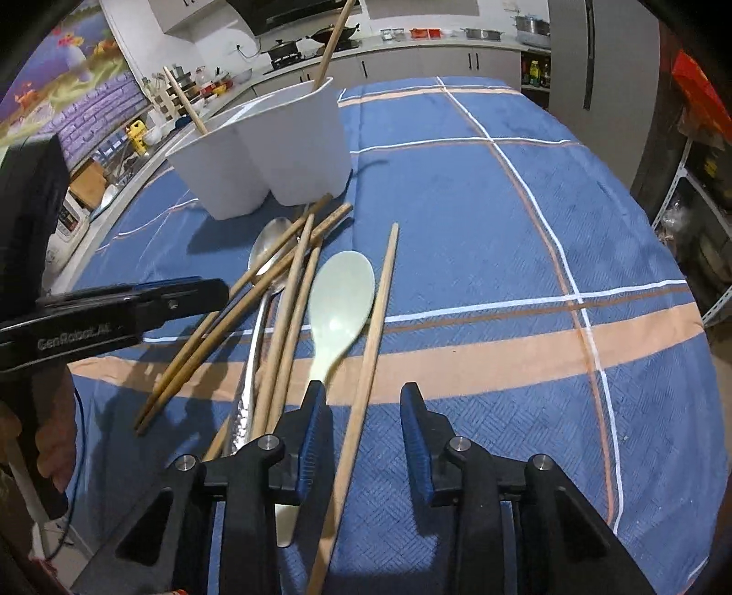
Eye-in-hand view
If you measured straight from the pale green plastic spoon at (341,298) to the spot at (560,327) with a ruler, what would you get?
approx 4.9 inches
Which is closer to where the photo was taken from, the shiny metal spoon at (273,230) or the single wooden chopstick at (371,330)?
The single wooden chopstick is nearer the lens.
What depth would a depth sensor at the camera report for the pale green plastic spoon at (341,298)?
Approximately 6.1 inches.
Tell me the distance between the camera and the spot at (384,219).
The depth is 7.5 inches.
